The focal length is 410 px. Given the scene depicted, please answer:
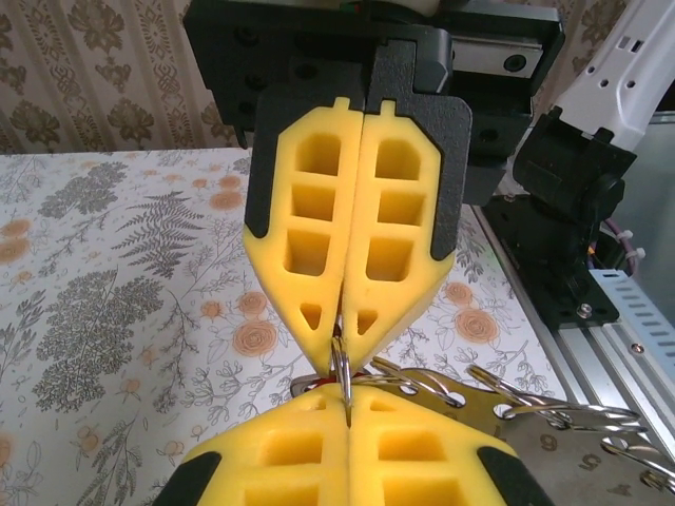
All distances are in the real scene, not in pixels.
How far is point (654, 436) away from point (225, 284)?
0.386 metres

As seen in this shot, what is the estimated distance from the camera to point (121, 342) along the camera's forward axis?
1.189 feet

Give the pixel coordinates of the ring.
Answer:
[340, 364]

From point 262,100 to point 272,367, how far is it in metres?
0.283

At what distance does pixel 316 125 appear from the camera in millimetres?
100

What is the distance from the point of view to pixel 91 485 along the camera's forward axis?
0.278 m

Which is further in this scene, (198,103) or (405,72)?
(198,103)

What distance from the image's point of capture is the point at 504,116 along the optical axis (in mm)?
126

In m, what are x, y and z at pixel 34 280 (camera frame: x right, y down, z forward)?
(-0.312, 0.028, 0.414)

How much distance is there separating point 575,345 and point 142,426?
0.369m

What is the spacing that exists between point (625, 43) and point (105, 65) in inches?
24.29

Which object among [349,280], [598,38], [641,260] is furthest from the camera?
[598,38]

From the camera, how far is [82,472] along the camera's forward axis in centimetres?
28.3

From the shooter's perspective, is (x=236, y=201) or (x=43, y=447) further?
(x=236, y=201)

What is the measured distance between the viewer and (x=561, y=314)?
1.263 feet

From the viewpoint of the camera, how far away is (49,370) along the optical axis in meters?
0.340

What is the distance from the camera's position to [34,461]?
0.946ft

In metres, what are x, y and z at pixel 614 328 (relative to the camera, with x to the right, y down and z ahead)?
(0.256, 0.070, 0.381)
